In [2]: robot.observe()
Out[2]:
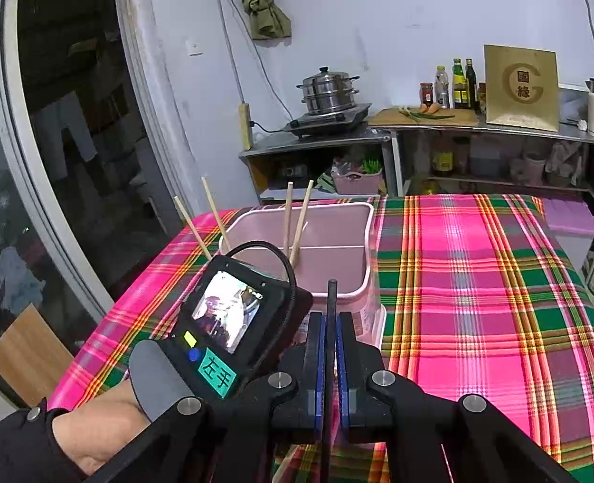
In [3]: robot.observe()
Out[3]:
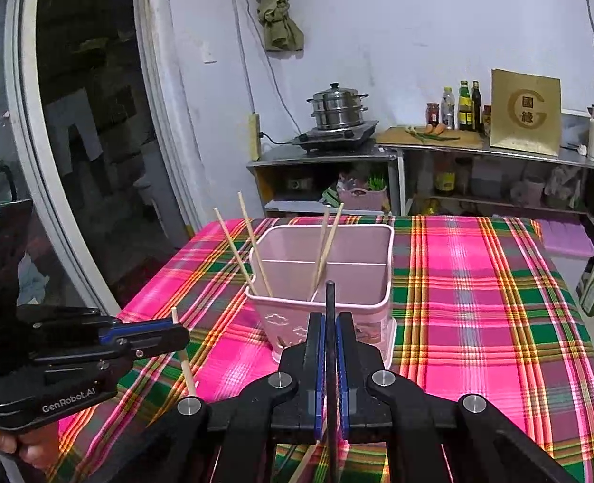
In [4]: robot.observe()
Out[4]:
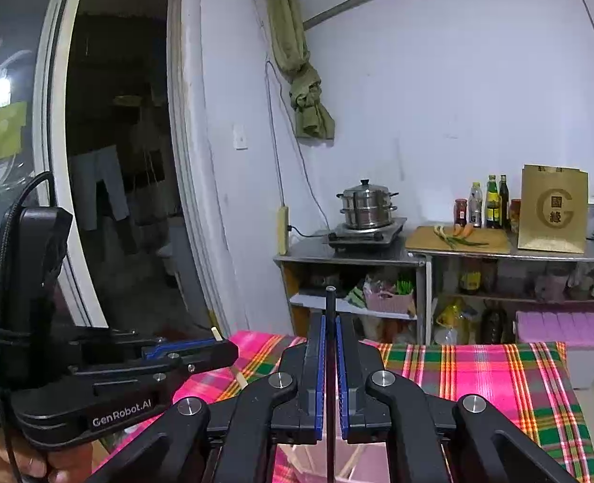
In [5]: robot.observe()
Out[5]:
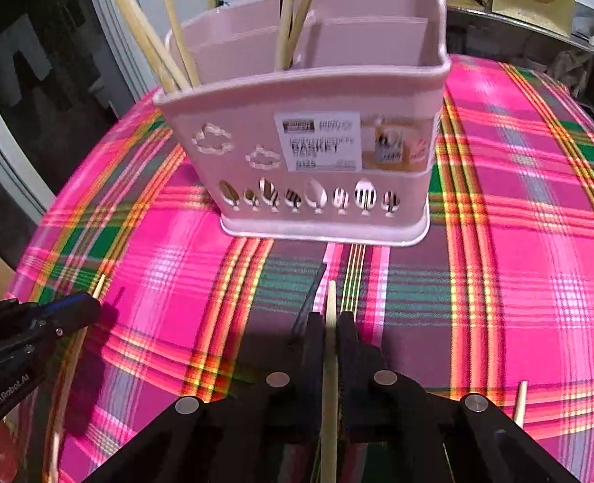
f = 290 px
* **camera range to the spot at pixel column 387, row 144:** 0.12 metres
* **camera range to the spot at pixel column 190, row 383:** 0.15 metres
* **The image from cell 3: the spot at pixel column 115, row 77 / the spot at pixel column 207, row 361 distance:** 3.02 metres
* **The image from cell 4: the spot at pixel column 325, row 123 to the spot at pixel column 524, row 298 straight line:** 1.44 metres
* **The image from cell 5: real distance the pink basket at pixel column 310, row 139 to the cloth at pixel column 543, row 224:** 0.17 metres
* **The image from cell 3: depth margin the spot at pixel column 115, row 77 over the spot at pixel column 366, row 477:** 1.93 metres
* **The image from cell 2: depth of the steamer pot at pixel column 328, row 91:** 1.19 metres
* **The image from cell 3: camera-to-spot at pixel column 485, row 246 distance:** 0.44 metres
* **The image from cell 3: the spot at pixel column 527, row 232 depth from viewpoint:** 0.44 metres
